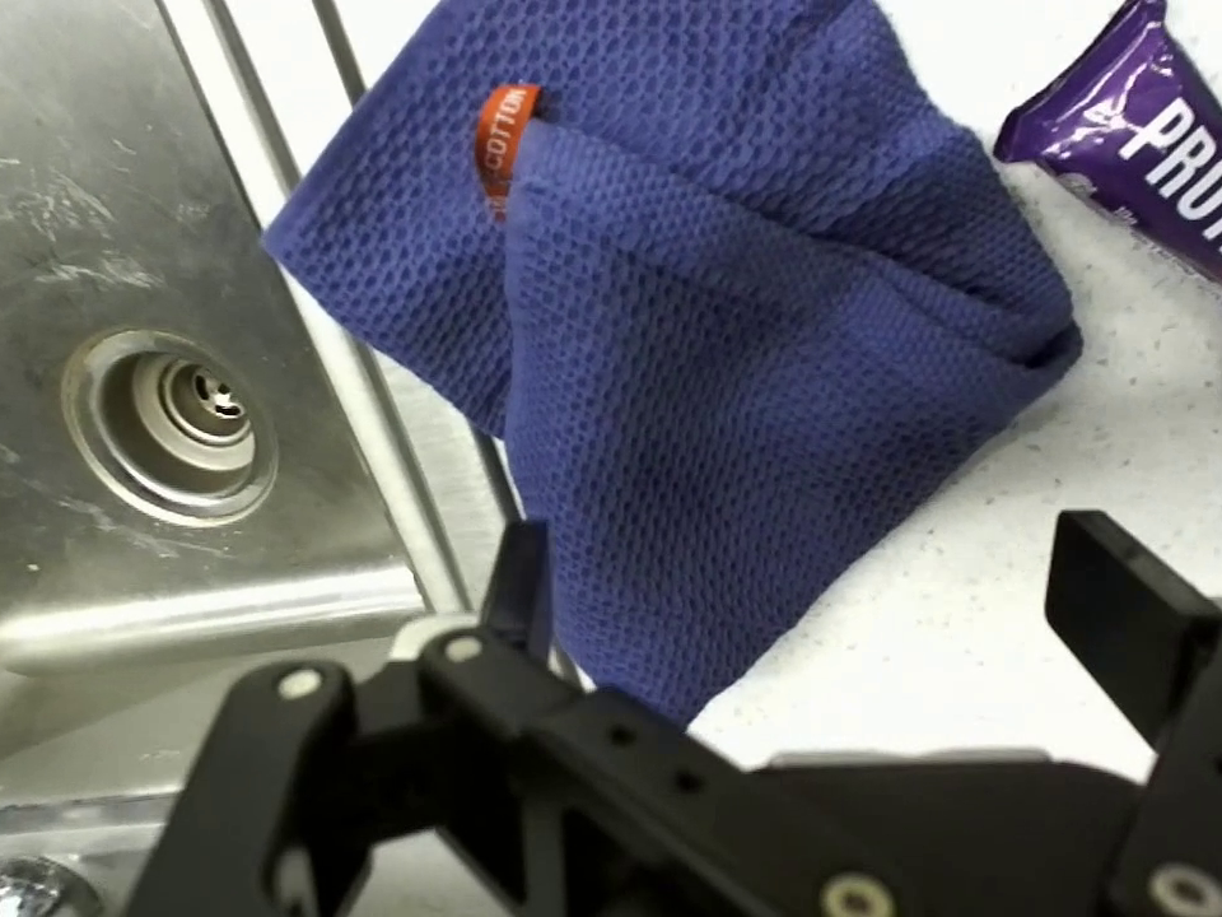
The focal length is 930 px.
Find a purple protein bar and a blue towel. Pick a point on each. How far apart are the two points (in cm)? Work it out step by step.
Purple protein bar: at (1123, 129), depth ~ 22.7 cm
Blue towel: at (745, 329), depth ~ 26.0 cm
Difference in the image plane ~ 9.8 cm
Depth difference = 26.0 - 22.7 = 3.3 cm
Straight-line distance = sqrt(difference in the image plane**2 + depth difference**2) = sqrt(9.8**2 + 3.3**2) = 10.3 cm
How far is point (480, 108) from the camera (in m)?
0.247
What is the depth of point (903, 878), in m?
0.070
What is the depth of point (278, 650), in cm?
50.9
